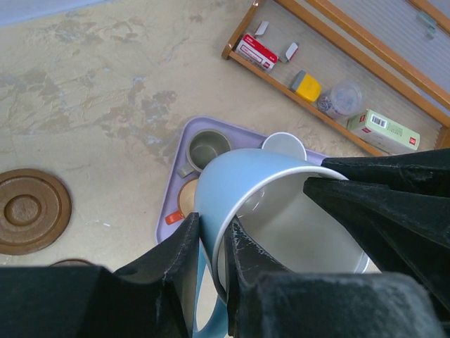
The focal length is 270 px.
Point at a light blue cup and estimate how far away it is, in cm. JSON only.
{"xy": [255, 184], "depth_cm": 11.5}
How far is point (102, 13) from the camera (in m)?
0.435
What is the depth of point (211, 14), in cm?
49.1
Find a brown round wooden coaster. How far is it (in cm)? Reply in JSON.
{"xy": [35, 201], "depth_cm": 35.5}
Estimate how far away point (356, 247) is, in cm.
15.1
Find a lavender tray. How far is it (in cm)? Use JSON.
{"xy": [241, 137], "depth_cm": 45.9}
